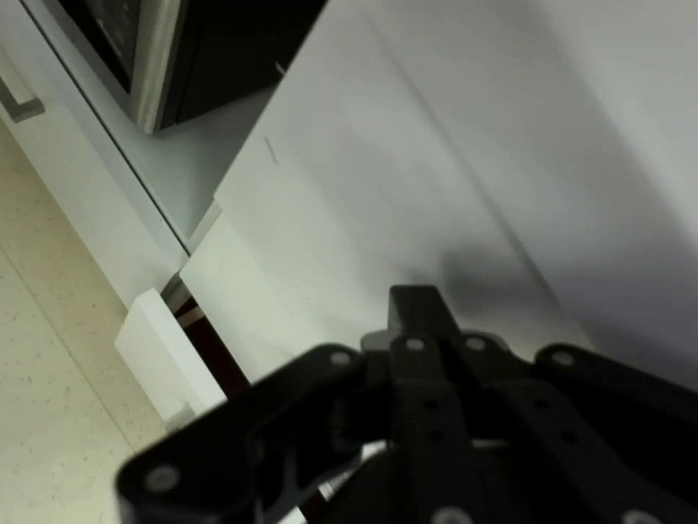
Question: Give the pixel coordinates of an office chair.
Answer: I don't see the office chair anywhere in the frame.

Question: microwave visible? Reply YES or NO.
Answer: YES.

